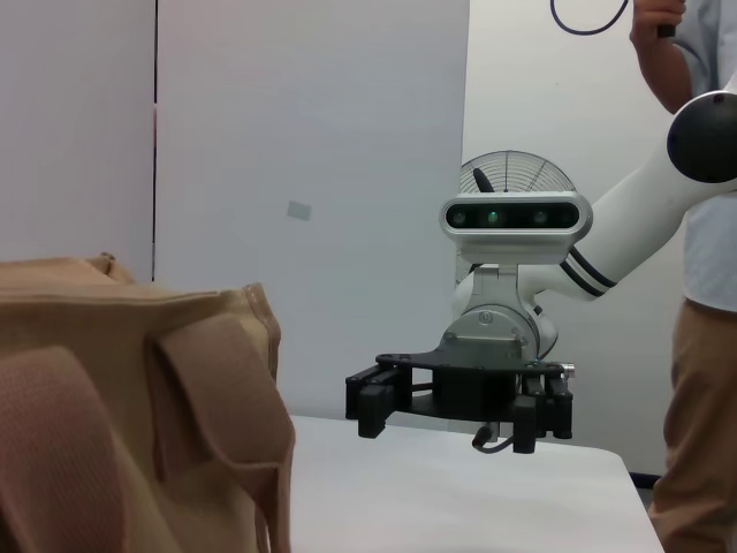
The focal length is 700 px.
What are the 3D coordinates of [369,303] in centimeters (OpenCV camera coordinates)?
(1.0, 2.9, 85.2)

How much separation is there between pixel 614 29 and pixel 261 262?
137.7 centimetres

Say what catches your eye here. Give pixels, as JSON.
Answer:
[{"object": "person", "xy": [703, 324]}]

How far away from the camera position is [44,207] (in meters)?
0.72

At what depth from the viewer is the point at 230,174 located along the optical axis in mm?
889

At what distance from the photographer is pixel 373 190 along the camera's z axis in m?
0.85

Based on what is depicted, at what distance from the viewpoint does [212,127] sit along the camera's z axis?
89.3 centimetres

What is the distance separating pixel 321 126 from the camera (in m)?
0.86

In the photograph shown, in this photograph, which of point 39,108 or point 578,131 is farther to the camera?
point 578,131

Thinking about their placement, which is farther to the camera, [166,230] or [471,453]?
[166,230]

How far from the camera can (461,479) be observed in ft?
2.14

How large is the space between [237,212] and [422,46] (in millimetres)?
302

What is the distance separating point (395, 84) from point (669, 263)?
1.34 meters

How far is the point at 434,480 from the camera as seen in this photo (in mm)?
649

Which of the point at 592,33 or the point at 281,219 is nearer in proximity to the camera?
the point at 281,219

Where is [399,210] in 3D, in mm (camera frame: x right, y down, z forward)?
(46, -83, 841)

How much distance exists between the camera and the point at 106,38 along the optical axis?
2.695 ft

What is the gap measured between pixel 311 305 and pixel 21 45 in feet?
1.36
